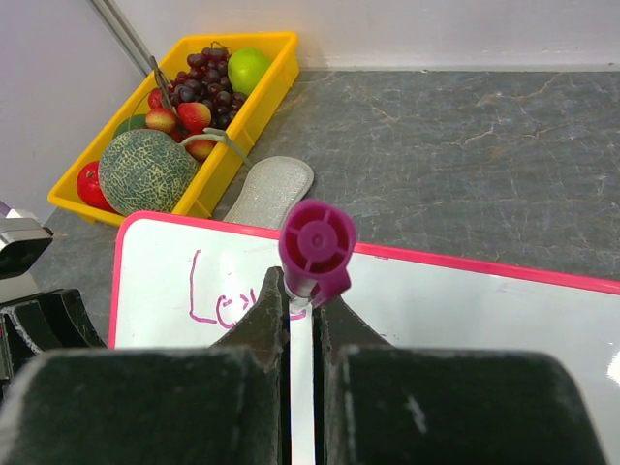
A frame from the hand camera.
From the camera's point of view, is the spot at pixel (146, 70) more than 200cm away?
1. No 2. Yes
1
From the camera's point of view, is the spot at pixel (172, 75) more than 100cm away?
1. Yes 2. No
2
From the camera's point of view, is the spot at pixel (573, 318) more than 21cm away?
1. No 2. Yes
1
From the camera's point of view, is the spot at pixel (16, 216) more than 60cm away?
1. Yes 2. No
2
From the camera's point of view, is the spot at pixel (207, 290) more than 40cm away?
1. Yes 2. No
2
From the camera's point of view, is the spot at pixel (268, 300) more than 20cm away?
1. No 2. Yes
1
